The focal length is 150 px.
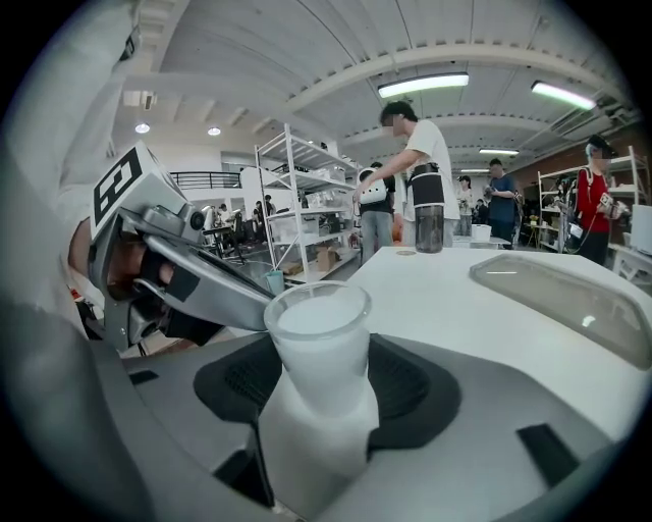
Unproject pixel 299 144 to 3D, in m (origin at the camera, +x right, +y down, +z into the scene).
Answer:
(-0.319, -1.398, 1.610)

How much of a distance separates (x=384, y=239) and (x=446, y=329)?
5.846ft

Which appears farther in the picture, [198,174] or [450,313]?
[198,174]

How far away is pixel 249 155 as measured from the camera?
686.8 centimetres

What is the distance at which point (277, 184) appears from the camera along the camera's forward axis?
6.116 ft

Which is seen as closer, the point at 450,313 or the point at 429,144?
the point at 450,313

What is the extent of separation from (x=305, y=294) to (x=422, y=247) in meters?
0.434

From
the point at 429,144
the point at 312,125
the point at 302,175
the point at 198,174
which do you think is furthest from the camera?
the point at 198,174

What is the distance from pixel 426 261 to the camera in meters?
0.343

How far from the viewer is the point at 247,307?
9.2cm

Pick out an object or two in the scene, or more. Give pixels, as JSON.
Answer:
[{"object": "cup", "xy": [317, 327]}]

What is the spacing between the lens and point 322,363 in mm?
67

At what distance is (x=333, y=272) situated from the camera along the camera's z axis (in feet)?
8.364

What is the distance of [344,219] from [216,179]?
7031 millimetres

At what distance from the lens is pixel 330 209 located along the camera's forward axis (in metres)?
2.145

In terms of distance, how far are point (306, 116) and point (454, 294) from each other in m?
3.340

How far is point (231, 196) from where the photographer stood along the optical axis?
664.4 cm

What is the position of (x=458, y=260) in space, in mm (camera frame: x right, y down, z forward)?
(332, 2, 315)
